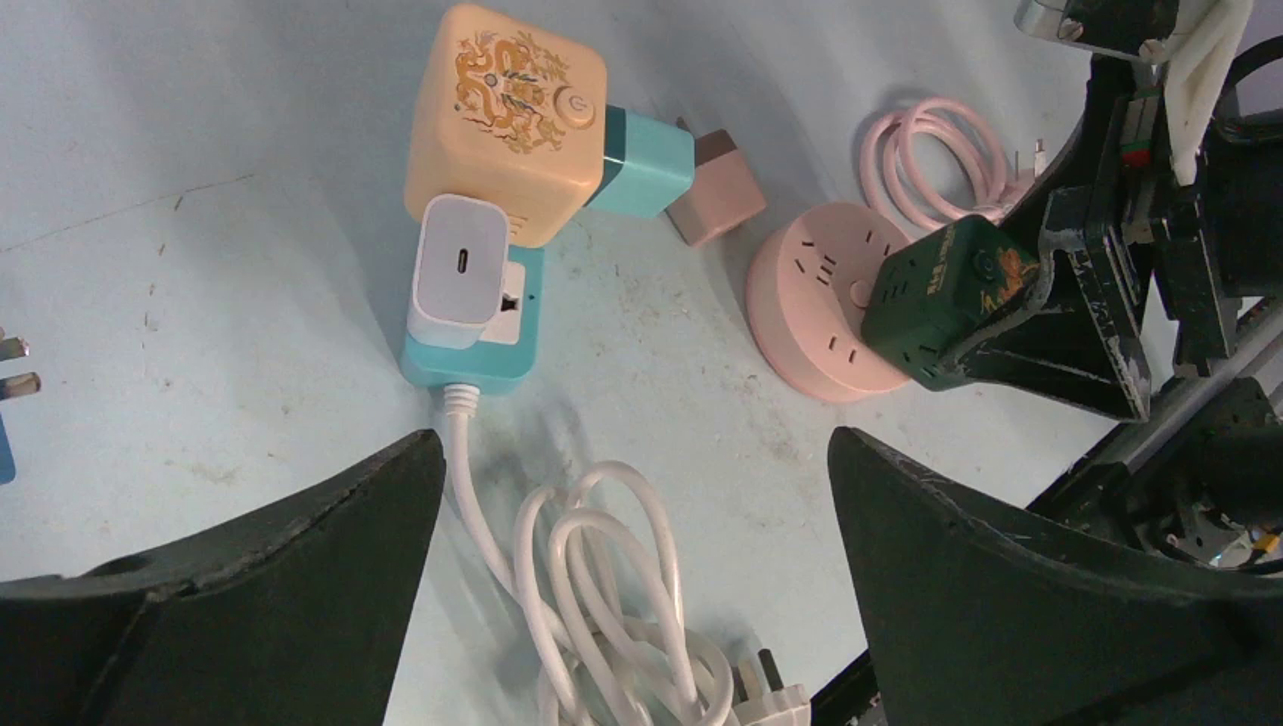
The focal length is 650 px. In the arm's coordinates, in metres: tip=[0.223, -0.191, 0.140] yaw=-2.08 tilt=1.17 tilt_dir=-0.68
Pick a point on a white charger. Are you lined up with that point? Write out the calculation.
White charger: at (456, 294)
Where the gripper would land if lowered vertically: (518, 482)
Offset right in the image: about -0.037 m
Offset up in the image: about 0.052 m
Image right, in the arm's axes = (cos(yaw), sin(yaw)) = (cos(-2.08), sin(-2.08)) = (-0.487, -0.873)
Image up, in the arm's axes = (-sin(yaw), cos(yaw)) = (0.873, -0.487)
Move = offset right * image right + offset up * image up = -0.037 * (-0.487, -0.873) + 0.052 * (0.873, -0.487) = (0.063, 0.007) m
Target = tip + move = (0.223, -0.191) + (0.063, 0.007) = (0.286, -0.184) m
Distance to move = sqrt(0.063^2 + 0.007^2) = 0.063 m
Lined up (within 0.02 m)? 0.063 >= 0.02, so no
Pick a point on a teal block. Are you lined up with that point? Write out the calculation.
Teal block: at (648, 177)
Where the gripper would land if lowered vertically: (518, 482)
Offset right in the image: about 0.031 m
Offset up in the image: about 0.112 m
Image right, in the arm's axes = (cos(yaw), sin(yaw)) = (cos(-2.08), sin(-2.08)) = (-0.487, -0.873)
Image up, in the arm's axes = (-sin(yaw), cos(yaw)) = (0.873, -0.487)
Move = offset right * image right + offset up * image up = 0.031 * (-0.487, -0.873) + 0.112 * (0.873, -0.487) = (0.083, -0.082) m
Target = tip + move = (0.223, -0.191) + (0.083, -0.082) = (0.306, -0.273) m
Distance to move = sqrt(0.083^2 + (-0.082)^2) = 0.117 m
Lined up (within 0.02 m)? 0.117 >= 0.02, so no
